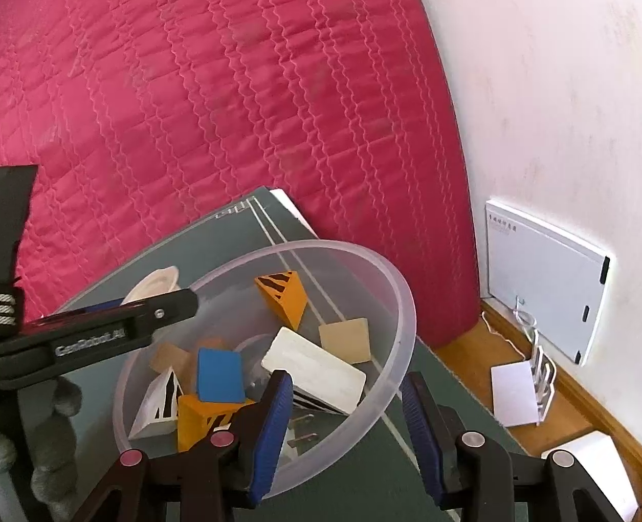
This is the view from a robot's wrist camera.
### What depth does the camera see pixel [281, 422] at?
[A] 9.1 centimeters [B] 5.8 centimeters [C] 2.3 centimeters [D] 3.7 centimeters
[A]

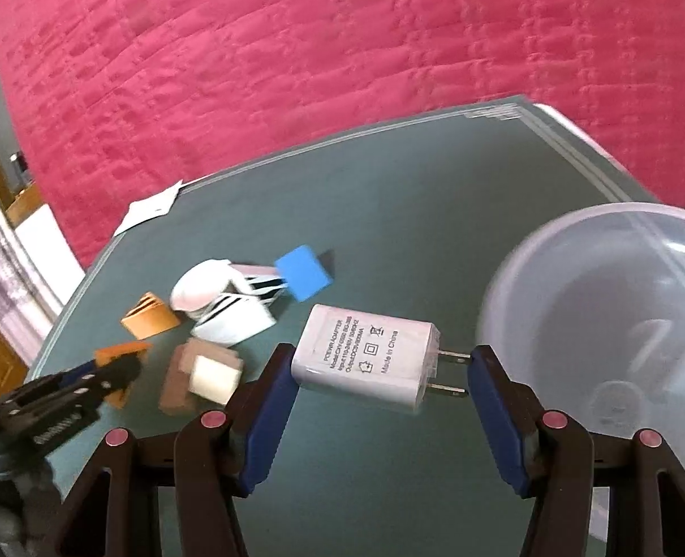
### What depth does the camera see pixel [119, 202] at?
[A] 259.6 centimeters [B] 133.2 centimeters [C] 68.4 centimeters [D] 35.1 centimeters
[C]

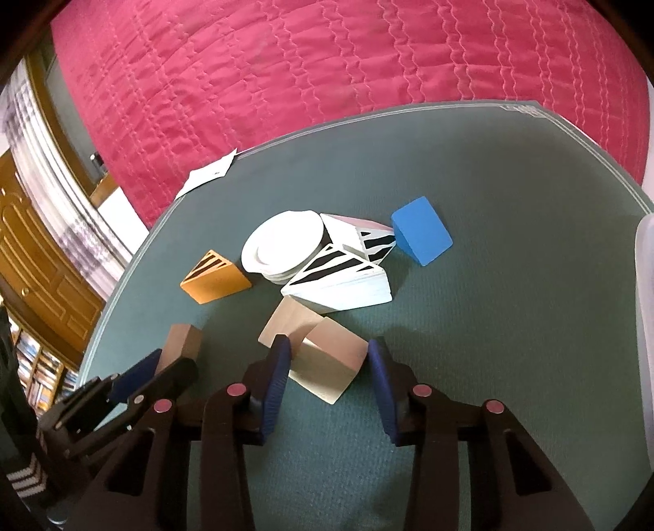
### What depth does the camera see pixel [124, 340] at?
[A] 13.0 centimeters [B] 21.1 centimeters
[B]

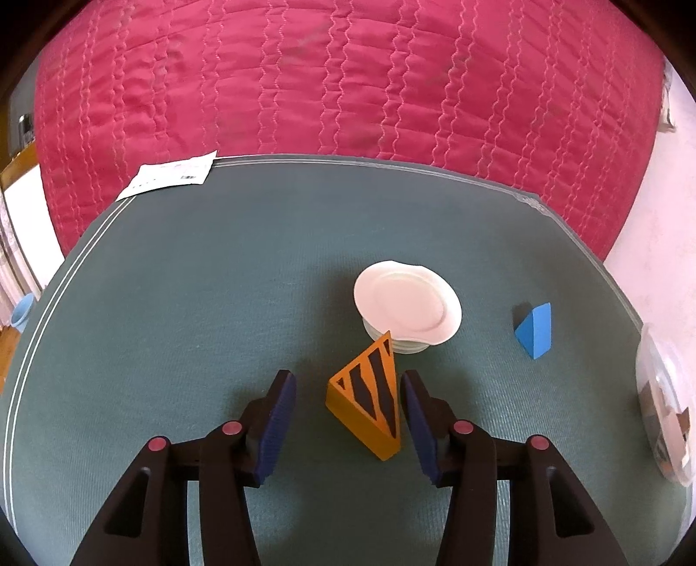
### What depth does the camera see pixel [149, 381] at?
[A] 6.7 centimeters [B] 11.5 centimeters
[B]

